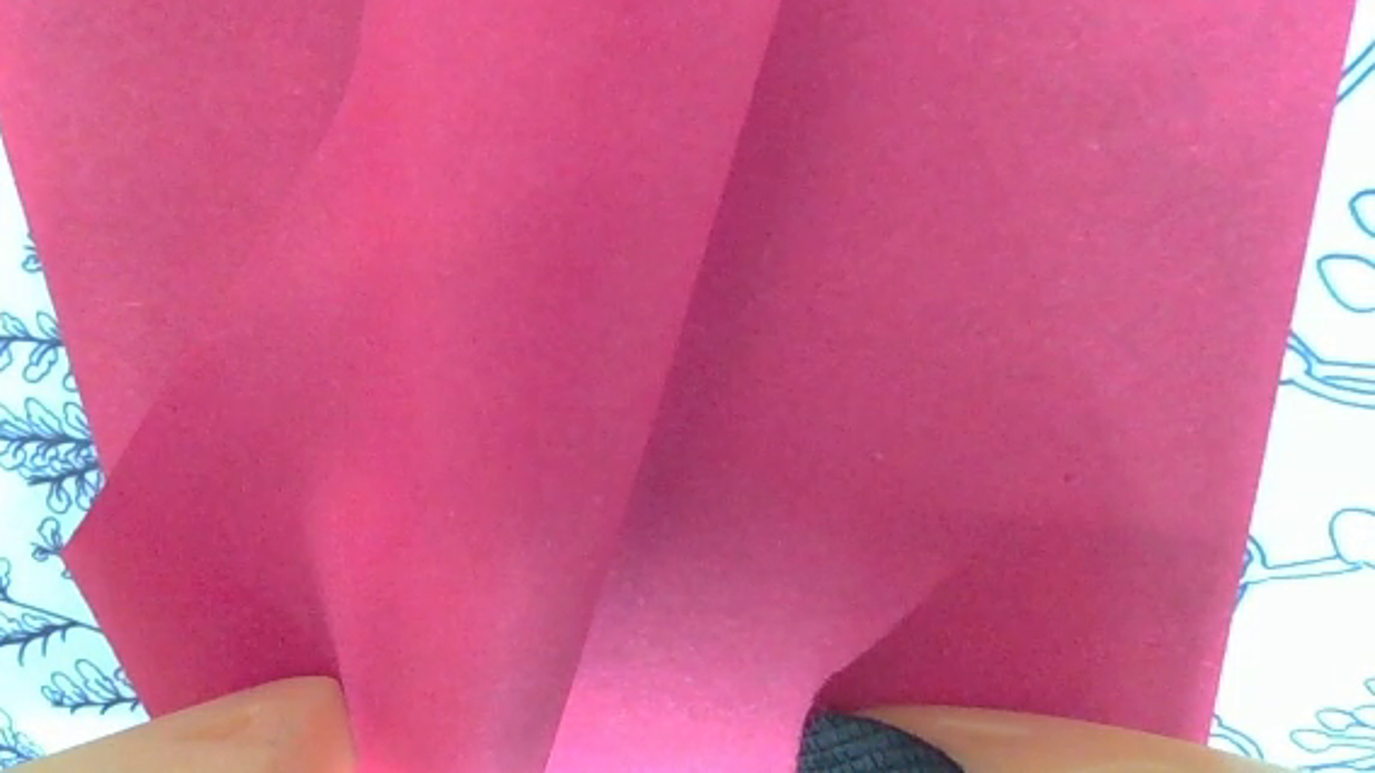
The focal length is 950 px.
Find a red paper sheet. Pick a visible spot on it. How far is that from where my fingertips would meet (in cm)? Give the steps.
Where the fingertips would meet: pixel (618, 715), depth ≈ 9.3 cm
Red paper sheet: pixel (762, 294), depth ≈ 7.1 cm
Forward = object depth − fingertip depth = 7.1 − 9.3 = -2.2 cm
Right of the fingertips ≈ 1.1 cm
Down from the fingertips ≈ -4.0 cm
Distance = √(forward² + right² + down²) = √((-2.2)² + 1.1² + (-4.0)²) = 4.7 cm
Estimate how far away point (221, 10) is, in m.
0.068
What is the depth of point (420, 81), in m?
0.067
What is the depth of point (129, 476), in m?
0.083
